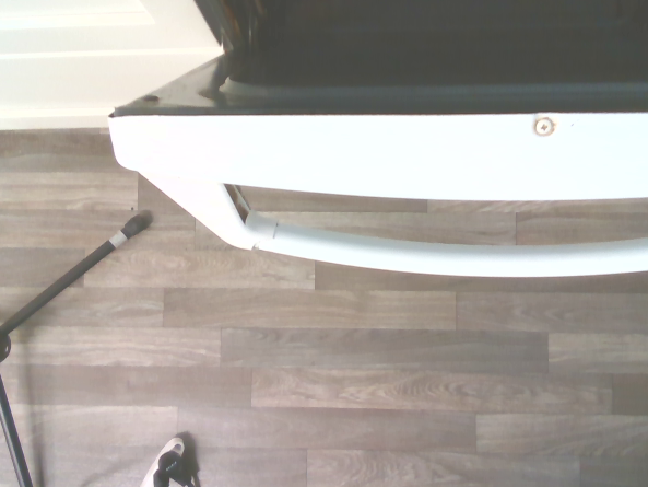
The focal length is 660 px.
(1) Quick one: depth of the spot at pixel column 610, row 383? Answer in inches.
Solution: Roughly 41.8 inches
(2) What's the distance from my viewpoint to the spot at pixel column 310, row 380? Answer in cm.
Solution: Roughly 109.4 centimeters
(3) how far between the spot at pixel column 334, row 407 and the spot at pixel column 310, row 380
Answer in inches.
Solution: Roughly 2.3 inches
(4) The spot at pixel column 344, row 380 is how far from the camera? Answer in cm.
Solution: Roughly 108.9 centimeters
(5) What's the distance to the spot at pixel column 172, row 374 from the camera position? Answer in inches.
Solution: Roughly 43.8 inches
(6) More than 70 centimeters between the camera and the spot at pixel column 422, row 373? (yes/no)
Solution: Yes
